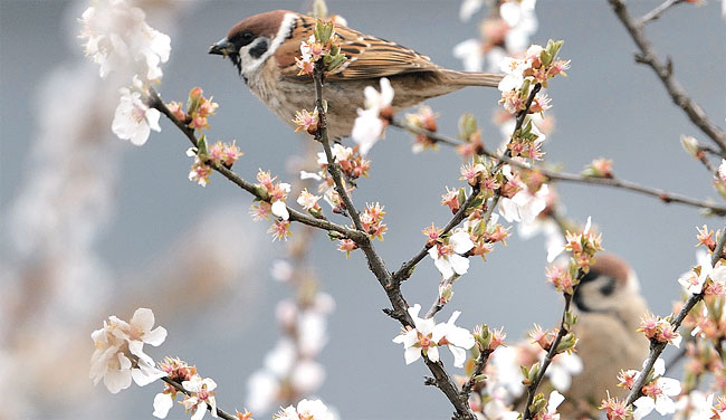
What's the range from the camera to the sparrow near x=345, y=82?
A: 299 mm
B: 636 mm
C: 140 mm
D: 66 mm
B
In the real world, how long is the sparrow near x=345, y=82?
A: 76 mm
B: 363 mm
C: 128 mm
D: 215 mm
C
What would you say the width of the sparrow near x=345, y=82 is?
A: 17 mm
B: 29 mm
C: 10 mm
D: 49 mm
D
